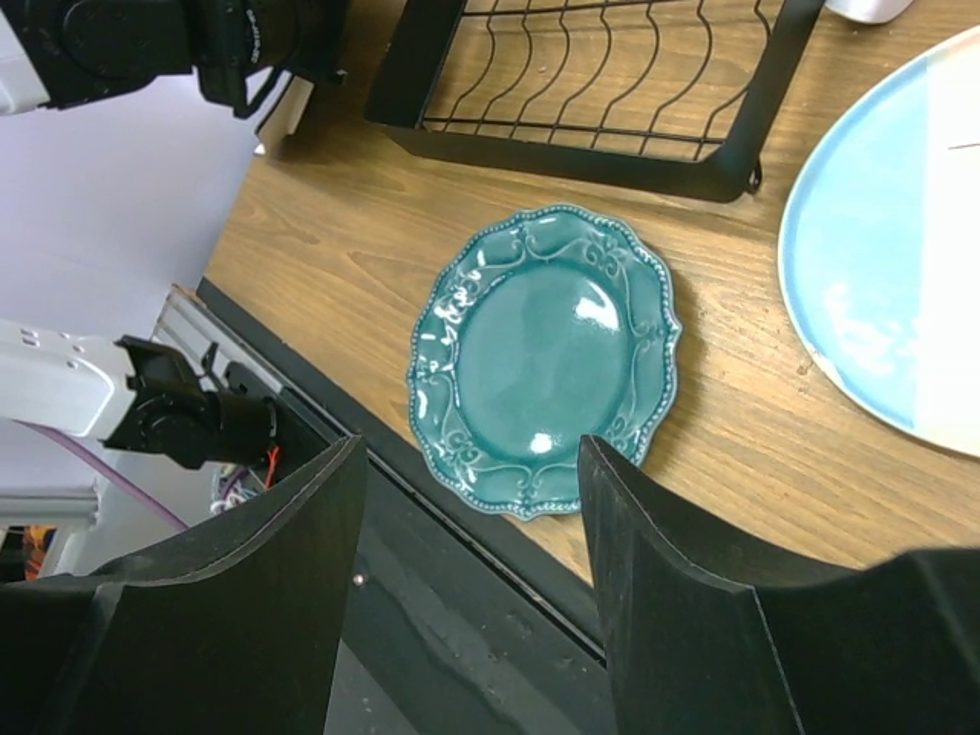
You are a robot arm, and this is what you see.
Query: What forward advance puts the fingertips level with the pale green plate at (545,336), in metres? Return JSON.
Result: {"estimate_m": 0.194}
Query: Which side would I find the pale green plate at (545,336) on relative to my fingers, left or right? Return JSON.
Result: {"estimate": "right"}
